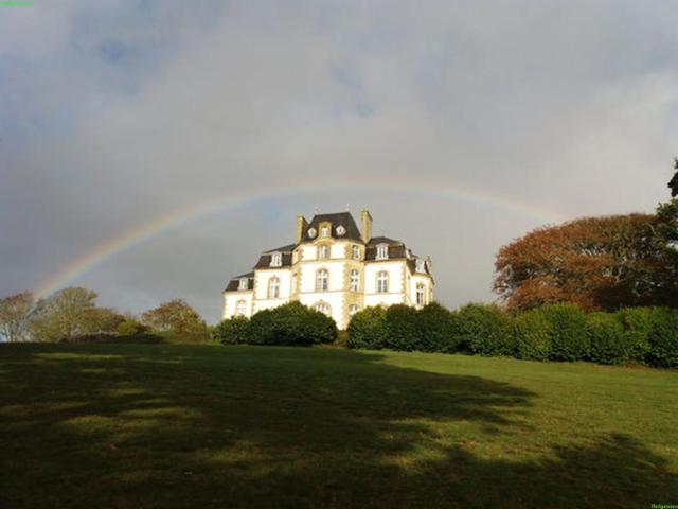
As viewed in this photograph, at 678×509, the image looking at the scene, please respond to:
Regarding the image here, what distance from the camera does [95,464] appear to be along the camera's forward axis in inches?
202

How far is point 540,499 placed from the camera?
15.6 feet

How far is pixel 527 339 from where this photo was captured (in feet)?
93.9

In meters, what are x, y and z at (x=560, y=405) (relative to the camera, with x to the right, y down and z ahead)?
(4.78, 3.25, 10.71)

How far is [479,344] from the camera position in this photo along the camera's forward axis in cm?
3011

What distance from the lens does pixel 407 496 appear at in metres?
4.70

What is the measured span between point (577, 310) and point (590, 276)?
1229 centimetres

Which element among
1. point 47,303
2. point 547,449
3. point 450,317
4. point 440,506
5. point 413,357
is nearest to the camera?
point 440,506

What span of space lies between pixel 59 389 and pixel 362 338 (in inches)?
999

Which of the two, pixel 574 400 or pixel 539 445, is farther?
pixel 574 400

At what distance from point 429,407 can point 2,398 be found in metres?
7.48

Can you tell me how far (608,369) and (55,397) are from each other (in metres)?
24.3

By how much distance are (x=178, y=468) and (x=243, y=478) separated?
751 mm

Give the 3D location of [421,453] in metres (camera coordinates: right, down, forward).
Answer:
(1.02, 2.46, 6.16)

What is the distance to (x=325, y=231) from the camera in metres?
51.2

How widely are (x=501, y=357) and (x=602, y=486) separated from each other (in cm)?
2485

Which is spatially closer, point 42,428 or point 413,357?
point 42,428

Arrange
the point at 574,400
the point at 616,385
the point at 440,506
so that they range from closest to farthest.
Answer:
1. the point at 440,506
2. the point at 574,400
3. the point at 616,385

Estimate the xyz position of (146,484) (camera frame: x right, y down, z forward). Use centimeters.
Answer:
(-181, 216, 468)

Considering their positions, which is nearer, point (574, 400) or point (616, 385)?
point (574, 400)

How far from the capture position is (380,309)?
35.4 meters

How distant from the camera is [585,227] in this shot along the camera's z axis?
137ft

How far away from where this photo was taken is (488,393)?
12.2 metres
